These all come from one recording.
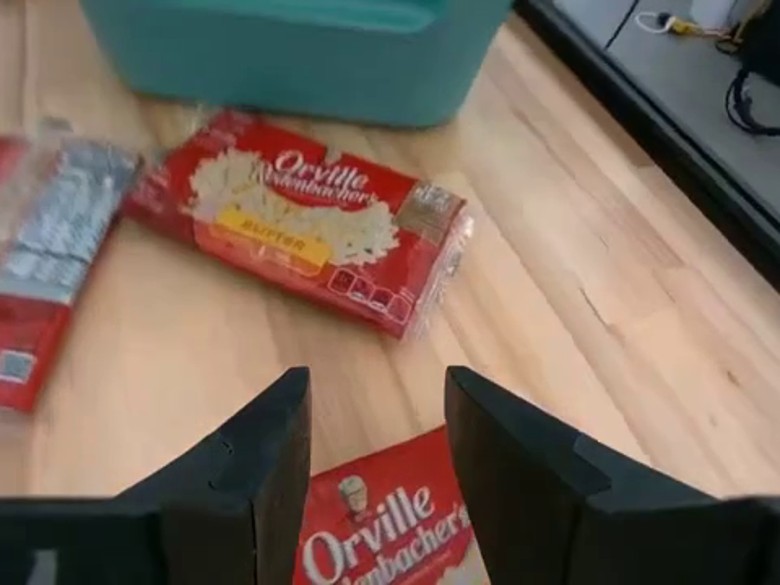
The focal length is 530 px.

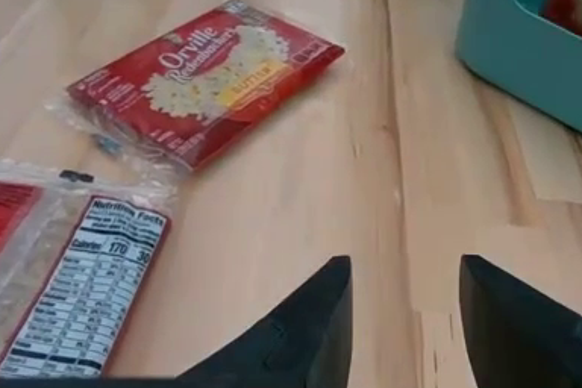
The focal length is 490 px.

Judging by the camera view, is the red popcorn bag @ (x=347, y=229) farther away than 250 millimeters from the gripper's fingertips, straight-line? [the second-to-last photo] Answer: No.
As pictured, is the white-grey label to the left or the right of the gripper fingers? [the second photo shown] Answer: left
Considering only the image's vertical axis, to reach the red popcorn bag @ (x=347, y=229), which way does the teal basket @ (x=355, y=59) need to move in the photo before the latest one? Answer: down
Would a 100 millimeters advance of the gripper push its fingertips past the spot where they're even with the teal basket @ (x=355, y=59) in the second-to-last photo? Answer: No.
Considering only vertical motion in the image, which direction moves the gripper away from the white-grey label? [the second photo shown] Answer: up
